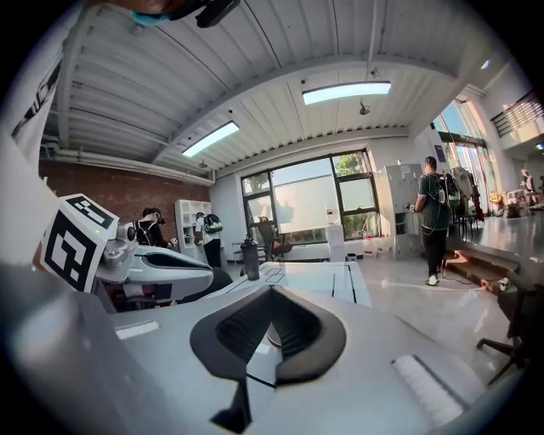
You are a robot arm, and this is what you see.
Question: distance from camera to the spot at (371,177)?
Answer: 2.58 metres

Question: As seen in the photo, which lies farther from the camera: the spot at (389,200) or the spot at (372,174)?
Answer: The spot at (372,174)

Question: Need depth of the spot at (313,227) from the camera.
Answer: 3.25 metres

